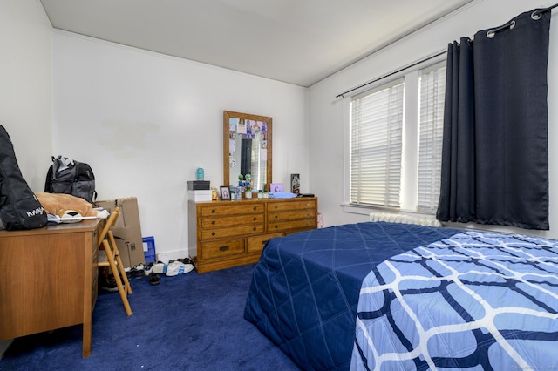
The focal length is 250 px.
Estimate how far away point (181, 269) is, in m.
2.758
